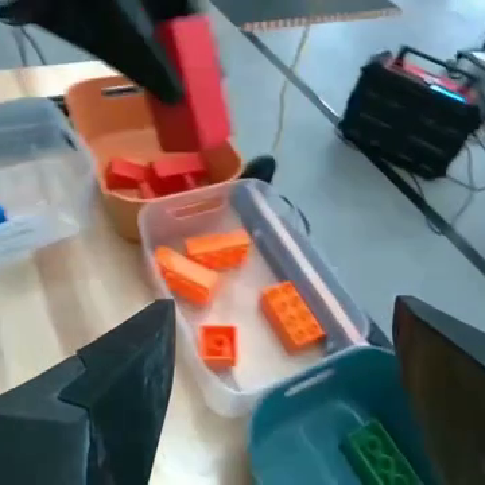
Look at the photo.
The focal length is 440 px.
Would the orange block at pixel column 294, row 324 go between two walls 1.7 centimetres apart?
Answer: No.
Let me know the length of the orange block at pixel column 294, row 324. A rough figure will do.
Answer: Probably 7 centimetres.
